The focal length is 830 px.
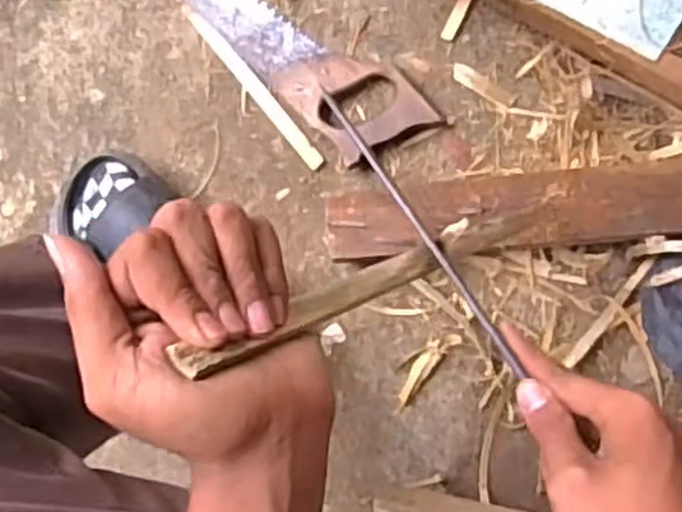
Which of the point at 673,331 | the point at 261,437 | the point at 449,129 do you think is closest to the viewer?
the point at 261,437

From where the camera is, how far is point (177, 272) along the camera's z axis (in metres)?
0.310

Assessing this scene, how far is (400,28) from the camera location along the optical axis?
0.781 meters

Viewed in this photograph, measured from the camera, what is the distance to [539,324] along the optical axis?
2.499 feet

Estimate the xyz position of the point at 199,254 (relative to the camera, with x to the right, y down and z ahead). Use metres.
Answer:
(-0.053, -0.001, 0.317)

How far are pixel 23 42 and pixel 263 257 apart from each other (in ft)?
2.133

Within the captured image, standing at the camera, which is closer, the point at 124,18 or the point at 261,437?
the point at 261,437

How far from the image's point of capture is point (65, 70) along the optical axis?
2.814 ft

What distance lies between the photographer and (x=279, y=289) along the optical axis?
1.106 feet

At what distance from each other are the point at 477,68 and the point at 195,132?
282mm

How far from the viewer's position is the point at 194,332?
0.299 metres

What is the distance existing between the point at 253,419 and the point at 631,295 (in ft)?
1.735

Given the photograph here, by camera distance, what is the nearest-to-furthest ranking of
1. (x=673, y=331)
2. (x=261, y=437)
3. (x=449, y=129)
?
1. (x=261, y=437)
2. (x=673, y=331)
3. (x=449, y=129)

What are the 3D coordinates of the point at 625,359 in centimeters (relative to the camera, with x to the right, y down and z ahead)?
(25.9, 9.4, 75.6)

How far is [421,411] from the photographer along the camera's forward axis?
790 mm

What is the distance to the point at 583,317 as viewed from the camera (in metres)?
0.751

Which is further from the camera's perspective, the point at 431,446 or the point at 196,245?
the point at 431,446

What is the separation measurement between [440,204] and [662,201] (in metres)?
0.186

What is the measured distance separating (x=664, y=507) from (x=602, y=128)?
44.2 centimetres

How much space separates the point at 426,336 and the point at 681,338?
224 mm

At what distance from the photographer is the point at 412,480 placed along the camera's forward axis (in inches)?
31.15

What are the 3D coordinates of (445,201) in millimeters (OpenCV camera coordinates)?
(92, -48, 725)

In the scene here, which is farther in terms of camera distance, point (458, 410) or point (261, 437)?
point (458, 410)
